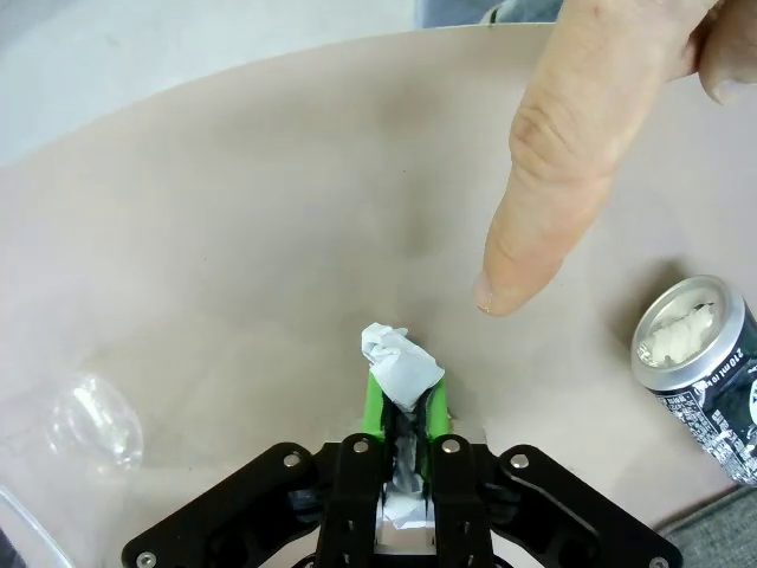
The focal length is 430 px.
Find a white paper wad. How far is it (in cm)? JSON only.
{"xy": [401, 363], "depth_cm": 13.8}
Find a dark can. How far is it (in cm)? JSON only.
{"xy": [698, 370], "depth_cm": 11.1}
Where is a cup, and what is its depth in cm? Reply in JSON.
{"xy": [83, 430], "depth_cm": 17.3}
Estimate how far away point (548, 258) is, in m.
0.094
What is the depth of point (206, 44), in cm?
13.0
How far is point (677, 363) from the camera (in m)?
0.121
